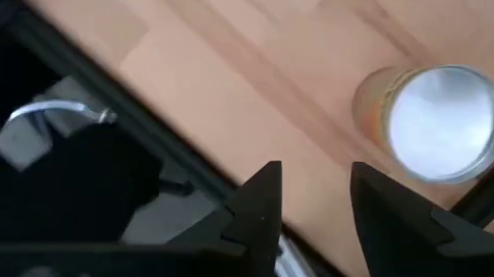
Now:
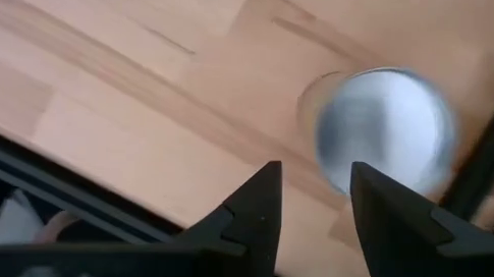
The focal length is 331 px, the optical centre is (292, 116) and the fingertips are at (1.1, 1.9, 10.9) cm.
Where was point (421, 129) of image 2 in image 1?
[476, 126]
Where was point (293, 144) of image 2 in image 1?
[346, 123]
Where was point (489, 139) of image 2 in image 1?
out of view
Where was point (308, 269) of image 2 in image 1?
[329, 234]
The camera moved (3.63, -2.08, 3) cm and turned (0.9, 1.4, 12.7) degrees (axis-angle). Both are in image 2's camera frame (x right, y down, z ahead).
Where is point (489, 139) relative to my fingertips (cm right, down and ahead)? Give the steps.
Match in image 1: out of view, so can't triangulate
Estimated depth ≈ 24.6 cm
Right of the camera ≈ 14.8 cm
Down from the camera ≈ 1.7 cm
Offset = (right, down, depth) − fingertips = (14.8, 1.7, 24.6) − (1.1, 1.9, 10.9) = (13.7, -0.2, 13.7) cm
Would the fingertips close on that exact spot? no
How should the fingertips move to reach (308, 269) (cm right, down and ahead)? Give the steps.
Match in image 1: (329, 234)
Lens distortion: small
Without the rotation = (329, 234) rotated by (-0.9, -1.4, -12.7) degrees = (347, 229)
Disparity in y = 229 − 269 = -40 px
Pixels from centre = 229 − 116 = 113 px
Depth = (focal length × move down − pixels from centre × move ahead) ÷ disparity = (331 × (-2.08) − 113 × 3) ÷ (-40) = (-688.48 − 339) ÷ (-40) = -1027.48 ÷ (-40) = 25.7 cm
Right of the camera ≈ 1.2 cm
Down from the camera ≈ 12.1 cm
Offset = (right, down, depth) − fingertips = (1.2, 12.1, 25.7) − (1.1, 1.9, 10.9) = (0.1, 10.2, 14.8) cm
Would the fingertips close on that exact spot? no
